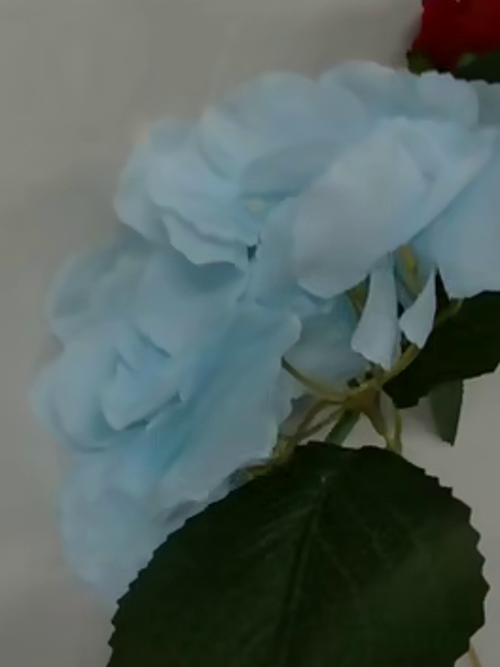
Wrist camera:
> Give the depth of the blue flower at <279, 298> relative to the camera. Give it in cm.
17.5cm
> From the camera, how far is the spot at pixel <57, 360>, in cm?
20.0cm
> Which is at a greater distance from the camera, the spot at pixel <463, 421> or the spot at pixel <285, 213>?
The spot at pixel <463, 421>
